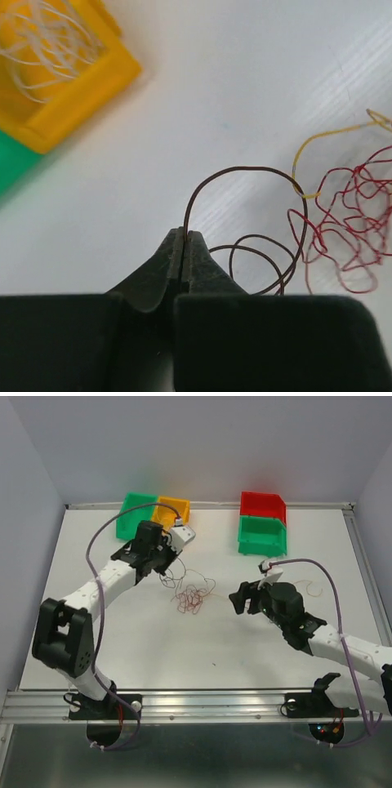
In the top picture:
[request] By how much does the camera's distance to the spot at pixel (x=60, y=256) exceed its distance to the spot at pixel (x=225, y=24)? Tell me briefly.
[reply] About 5.5cm further away.
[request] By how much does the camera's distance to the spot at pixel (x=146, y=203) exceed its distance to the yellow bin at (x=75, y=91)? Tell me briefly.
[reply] About 4.6cm further away.
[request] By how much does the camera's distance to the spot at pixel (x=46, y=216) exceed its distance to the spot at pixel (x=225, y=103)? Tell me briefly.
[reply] About 5.9cm further away.
